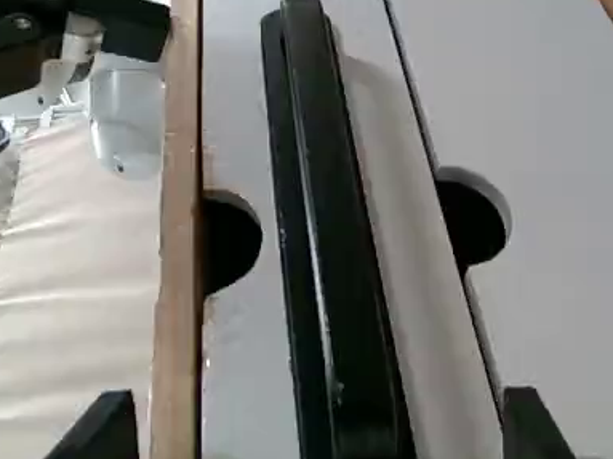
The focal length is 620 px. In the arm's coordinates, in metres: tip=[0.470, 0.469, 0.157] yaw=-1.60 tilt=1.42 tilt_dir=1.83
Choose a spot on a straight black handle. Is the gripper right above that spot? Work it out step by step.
Straight black handle: at (338, 269)
Spot straight below the gripper: (396, 382)
Gap right in the picture ≈ -0.012 m
Gap up in the picture ≈ 0.028 m
Picture right, in the arm's axes = (cos(yaw), sin(yaw)) = (cos(-1.60), sin(-1.60)) = (-0.029, -1.000)
Picture up, in the arm's axes = (-sin(yaw), cos(yaw)) = (1.000, -0.029)
Move = gap right × picture right + gap up × picture up = -0.012 × (-0.029, -1.000) + 0.028 × (1.000, -0.029) = (0.028, 0.011) m
New position = tip + move = (0.470, 0.469) + (0.028, 0.011) = (0.498, 0.480) m
Distance to move = √(0.028² + 0.011²) = 0.030 m
Lined up (within 0.02 m)? 0.030 ≥ 0.02, so no
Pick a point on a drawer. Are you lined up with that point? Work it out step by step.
Drawer: at (311, 203)
Spot straight below the gripper: (396, 382)
Gap right in the picture ≈ -0.029 m
Gap up in the picture ≈ 0.038 m
Picture right, in the arm's axes = (cos(yaw), sin(yaw)) = (cos(-1.60), sin(-1.60)) = (-0.029, -1.000)
Picture up, in the arm's axes = (-sin(yaw), cos(yaw)) = (1.000, -0.029)
Move = gap right × picture right + gap up × picture up = -0.029 × (-0.029, -1.000) + 0.038 × (1.000, -0.029) = (0.039, 0.028) m
New position = tip + move = (0.470, 0.469) + (0.039, 0.028) = (0.509, 0.497) m
Distance to move = √(0.039² + 0.028²) = 0.048 m
Lined up (within 0.02 m)? 0.048 ≥ 0.02, so no
